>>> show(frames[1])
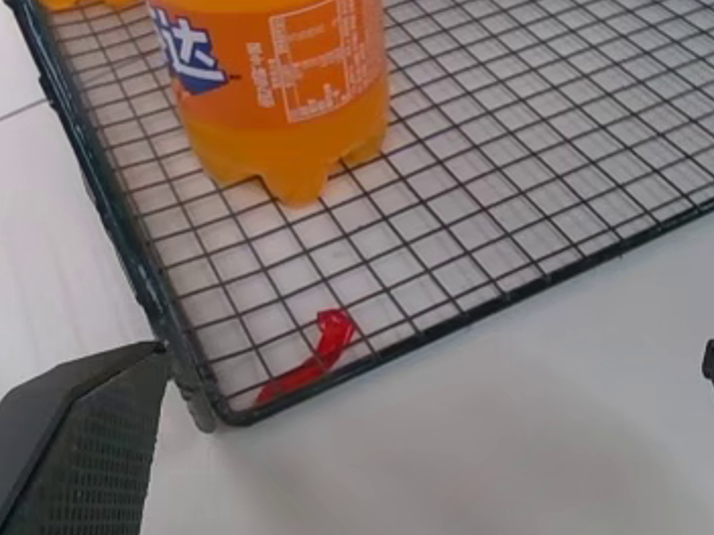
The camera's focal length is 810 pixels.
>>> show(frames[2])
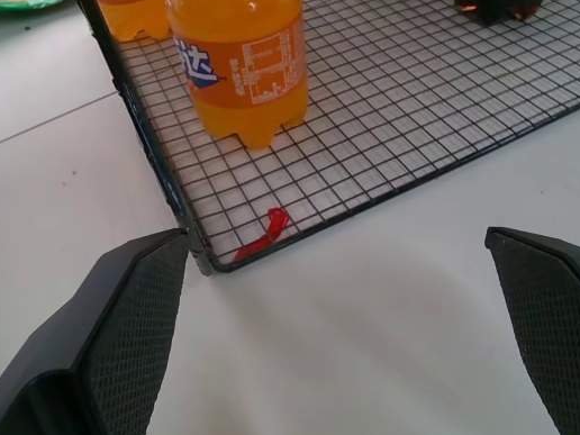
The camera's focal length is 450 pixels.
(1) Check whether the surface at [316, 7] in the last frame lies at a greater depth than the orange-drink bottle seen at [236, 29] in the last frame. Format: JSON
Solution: {"estimate": true}
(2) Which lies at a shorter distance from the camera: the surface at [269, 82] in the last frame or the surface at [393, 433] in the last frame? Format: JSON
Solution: {"estimate": "surface at [393, 433] in the last frame"}
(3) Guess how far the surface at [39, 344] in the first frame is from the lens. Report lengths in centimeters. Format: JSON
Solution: {"estimate_cm": 21.6}
